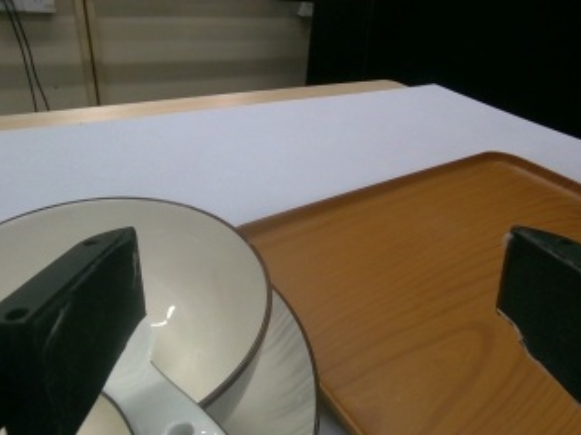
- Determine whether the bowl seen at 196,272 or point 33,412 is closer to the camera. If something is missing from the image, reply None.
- point 33,412
